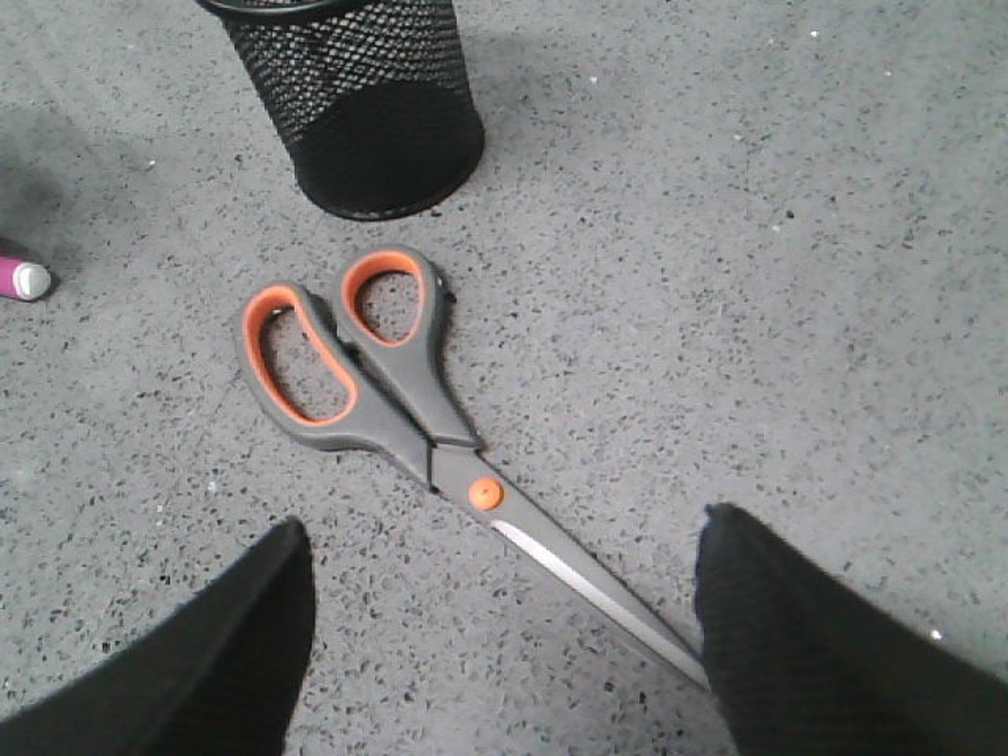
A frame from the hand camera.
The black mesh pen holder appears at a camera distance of 27.9 cm.
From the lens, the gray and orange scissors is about 26.1 cm away.
